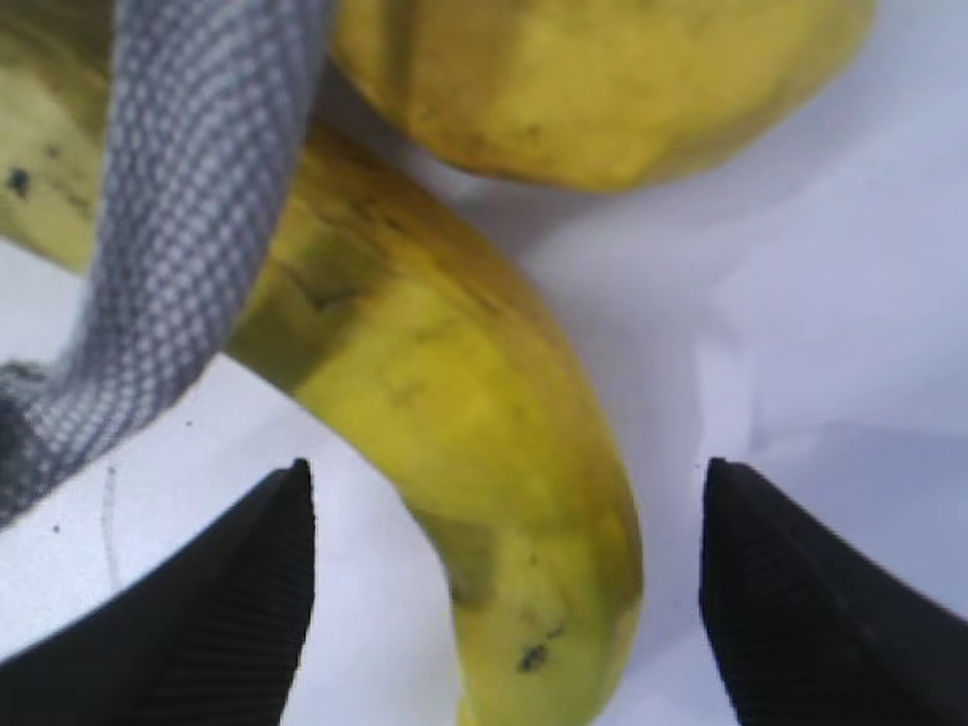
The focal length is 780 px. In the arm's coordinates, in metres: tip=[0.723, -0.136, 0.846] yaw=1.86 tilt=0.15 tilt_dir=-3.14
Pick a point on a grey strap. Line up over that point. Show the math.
Grey strap: pixel (177, 239)
Going straight down, the gripper lands at: (505, 517)
Gap right in the picture ≈ -0.033 m
Gap up in the picture ≈ 0.047 m
Picture right, in the arm's axes = (cos(yaw), sin(yaw)) = (cos(1.86), sin(1.86)) = (-0.285, 0.958)
Picture up, in the arm's axes = (-sin(yaw), cos(yaw)) = (-0.958, -0.285)
Move = gap right × picture right + gap up × picture up = -0.033 × (-0.285, 0.958) + 0.047 × (-0.958, -0.285) = (-0.036, -0.045) m
New position = tip + move = (0.723, -0.136) + (-0.036, -0.045) = (0.687, -0.181) m
Distance to move = √((-0.036)² + (-0.045)²) = 0.058 m
Lined up already (within 0.02 m)? 0.058 ≥ 0.02, so no
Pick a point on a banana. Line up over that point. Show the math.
Banana: pixel (432, 400)
Going straight down, the gripper lands at: (505, 517)
Gap right in the picture ≈ -0.010 m
Gap up in the picture ≈ 0.025 m
Picture right, in the arm's axes = (cos(yaw), sin(yaw)) = (cos(1.86), sin(1.86)) = (-0.285, 0.958)
Picture up, in the arm's axes = (-sin(yaw), cos(yaw)) = (-0.958, -0.285)
Move = gap right × picture right + gap up × picture up = -0.010 × (-0.285, 0.958) + 0.025 × (-0.958, -0.285) = (-0.021, -0.017) m
New position = tip + move = (0.723, -0.136) + (-0.021, -0.017) = (0.702, -0.153) m
Distance to move = √((-0.021)² + (-0.017)²) = 0.027 m
Lined up already (within 0.02 m)? 0.027 ≥ 0.02, so no
